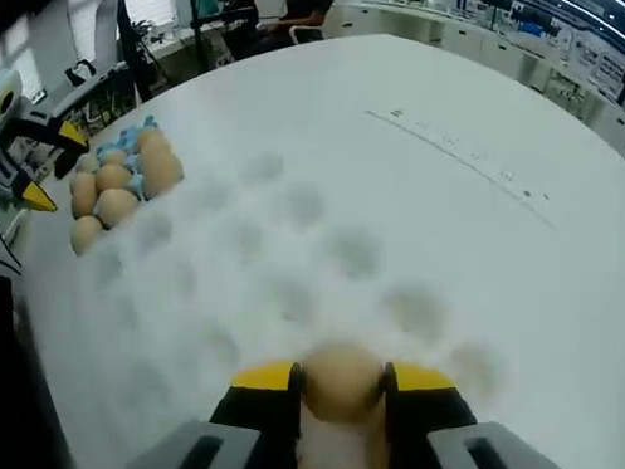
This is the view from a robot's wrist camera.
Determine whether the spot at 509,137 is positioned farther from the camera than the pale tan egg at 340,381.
yes
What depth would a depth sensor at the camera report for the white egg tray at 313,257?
around 16.4 cm
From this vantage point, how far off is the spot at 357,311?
around 14.0 cm
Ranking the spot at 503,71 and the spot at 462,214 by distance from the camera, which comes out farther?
the spot at 503,71
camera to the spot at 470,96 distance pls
around 39.3 cm
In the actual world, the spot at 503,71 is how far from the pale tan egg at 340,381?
around 265.6 cm
